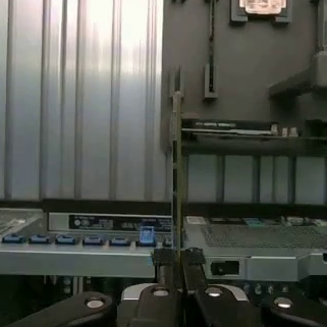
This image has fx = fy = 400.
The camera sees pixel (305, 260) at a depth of 11.5in.
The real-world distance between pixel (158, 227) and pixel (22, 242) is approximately 6.5in.
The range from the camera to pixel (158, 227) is 17.0in.
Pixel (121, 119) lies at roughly 17.5in from the camera.
